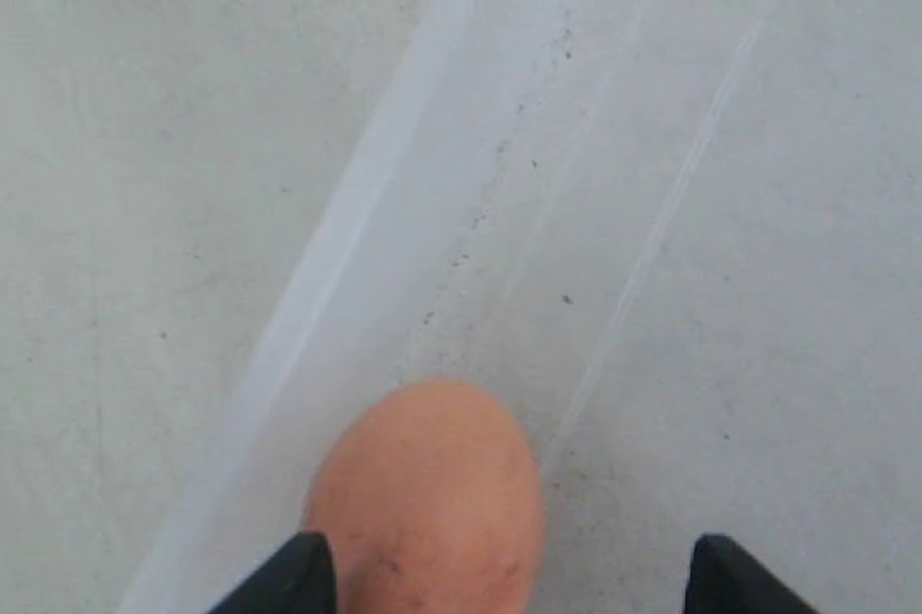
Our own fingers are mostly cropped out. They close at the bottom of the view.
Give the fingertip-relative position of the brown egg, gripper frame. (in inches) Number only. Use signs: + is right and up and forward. (-0.6, 0.2, 0.8)
